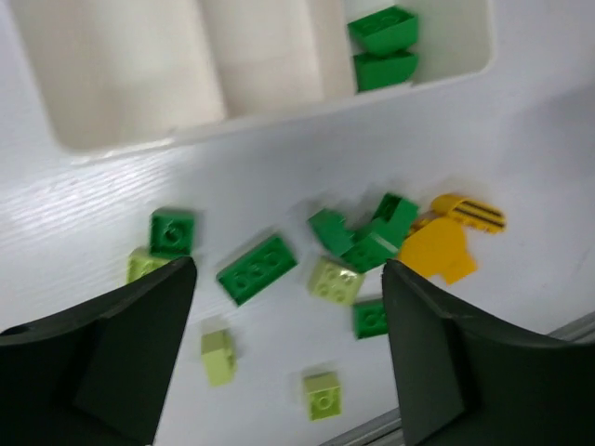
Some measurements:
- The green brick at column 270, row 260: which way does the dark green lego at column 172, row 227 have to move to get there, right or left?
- Right
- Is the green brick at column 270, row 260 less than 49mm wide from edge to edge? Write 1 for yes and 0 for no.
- 1
